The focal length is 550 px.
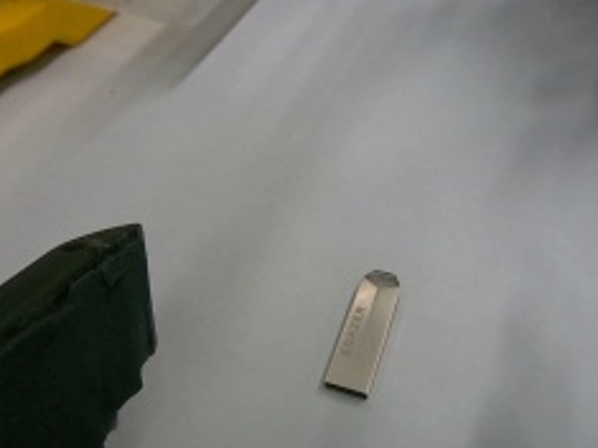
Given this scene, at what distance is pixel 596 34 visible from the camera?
0.794ft

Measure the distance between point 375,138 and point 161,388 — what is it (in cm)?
11.4

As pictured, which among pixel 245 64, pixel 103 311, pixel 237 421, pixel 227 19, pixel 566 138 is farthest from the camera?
pixel 227 19

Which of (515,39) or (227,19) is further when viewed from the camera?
(227,19)

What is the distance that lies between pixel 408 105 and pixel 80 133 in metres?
0.126

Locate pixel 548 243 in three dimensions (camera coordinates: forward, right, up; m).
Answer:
(0.169, 0.080, -0.006)

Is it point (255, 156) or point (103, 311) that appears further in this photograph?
point (255, 156)

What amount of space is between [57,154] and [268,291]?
102mm

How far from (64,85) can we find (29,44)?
0.064 ft

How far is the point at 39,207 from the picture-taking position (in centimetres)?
19.7

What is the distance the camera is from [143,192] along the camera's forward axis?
19.8cm

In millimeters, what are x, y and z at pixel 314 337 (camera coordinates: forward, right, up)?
(156, 5, -32)

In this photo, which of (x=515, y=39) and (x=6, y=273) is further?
(x=515, y=39)

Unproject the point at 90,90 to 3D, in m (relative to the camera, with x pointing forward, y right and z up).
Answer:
(0.238, -0.084, 0.055)

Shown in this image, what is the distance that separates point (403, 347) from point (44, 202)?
0.427 feet

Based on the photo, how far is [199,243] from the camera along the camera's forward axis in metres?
0.182

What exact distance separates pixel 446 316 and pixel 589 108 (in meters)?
0.117

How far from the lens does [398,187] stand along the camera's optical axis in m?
0.190

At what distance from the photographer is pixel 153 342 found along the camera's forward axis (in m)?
0.100

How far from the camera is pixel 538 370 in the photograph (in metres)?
0.143

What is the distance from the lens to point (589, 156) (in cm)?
19.2

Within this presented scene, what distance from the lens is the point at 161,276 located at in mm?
174

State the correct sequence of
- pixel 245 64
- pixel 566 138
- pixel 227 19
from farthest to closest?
1. pixel 227 19
2. pixel 245 64
3. pixel 566 138
